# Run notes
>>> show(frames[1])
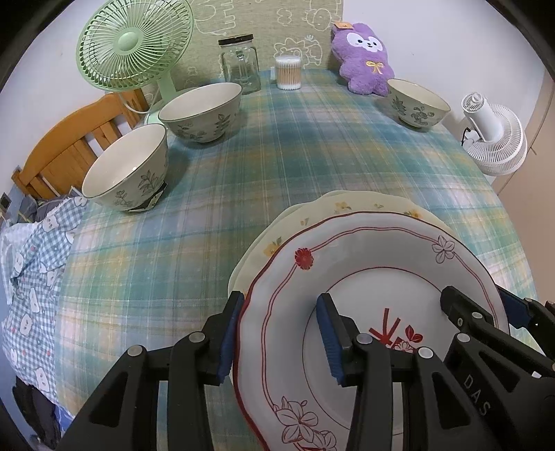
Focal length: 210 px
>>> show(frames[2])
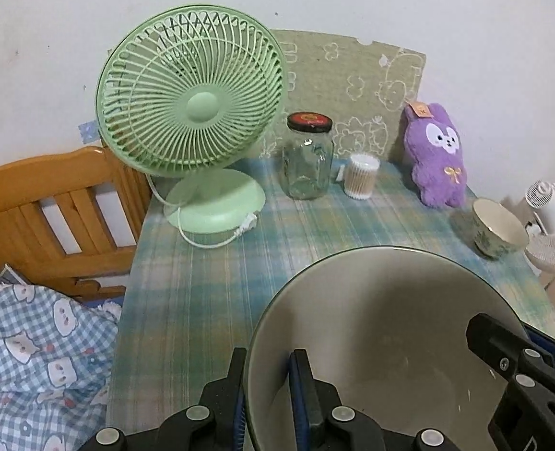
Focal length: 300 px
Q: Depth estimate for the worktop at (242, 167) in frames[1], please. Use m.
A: Approximately 0.249 m.
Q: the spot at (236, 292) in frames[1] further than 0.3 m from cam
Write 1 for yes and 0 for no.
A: 0
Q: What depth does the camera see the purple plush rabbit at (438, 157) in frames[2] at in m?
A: Around 0.502 m.
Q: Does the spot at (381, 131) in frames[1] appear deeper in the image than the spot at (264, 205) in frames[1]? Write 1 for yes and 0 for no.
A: 1
